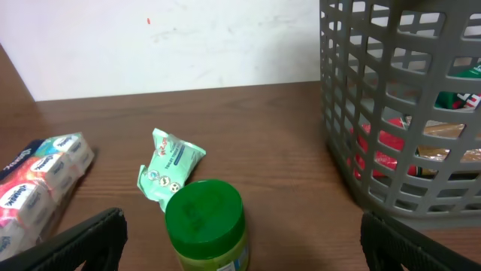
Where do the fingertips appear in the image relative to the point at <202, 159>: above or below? Below.
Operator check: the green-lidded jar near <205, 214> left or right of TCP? Left.
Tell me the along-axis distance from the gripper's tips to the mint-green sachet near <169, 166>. 194 mm.
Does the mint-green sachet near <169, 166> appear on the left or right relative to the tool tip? Left.
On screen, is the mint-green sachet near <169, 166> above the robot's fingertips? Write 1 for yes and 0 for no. 1.
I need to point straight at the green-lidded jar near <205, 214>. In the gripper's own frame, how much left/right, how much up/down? Left 29 mm / down 74 mm.
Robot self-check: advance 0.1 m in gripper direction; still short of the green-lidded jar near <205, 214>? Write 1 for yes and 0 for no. 0
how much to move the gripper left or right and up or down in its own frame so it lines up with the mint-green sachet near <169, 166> Left 93 mm / down 102 mm.
